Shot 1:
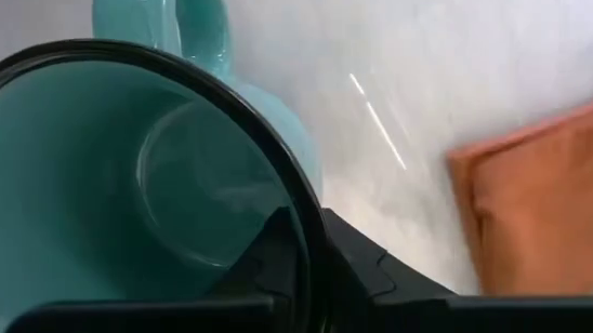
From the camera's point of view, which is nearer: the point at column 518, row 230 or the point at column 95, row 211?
the point at column 95, row 211
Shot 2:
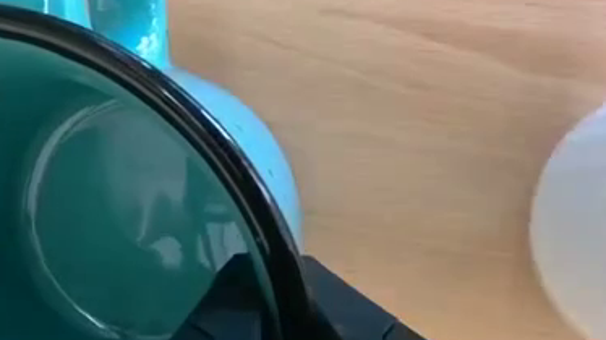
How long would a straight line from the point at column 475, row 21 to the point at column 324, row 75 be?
5.3 centimetres
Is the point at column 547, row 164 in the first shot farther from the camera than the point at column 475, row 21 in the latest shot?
yes
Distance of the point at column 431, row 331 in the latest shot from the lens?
18.2 centimetres
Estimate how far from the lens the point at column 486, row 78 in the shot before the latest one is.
21.5 centimetres
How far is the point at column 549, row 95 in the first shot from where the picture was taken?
21.9 centimetres
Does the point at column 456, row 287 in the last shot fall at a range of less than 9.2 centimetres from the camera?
no
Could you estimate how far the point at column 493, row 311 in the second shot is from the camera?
18.2 centimetres
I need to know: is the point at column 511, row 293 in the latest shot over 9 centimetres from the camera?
yes
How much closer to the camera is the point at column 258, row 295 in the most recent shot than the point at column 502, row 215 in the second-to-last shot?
13.8 centimetres
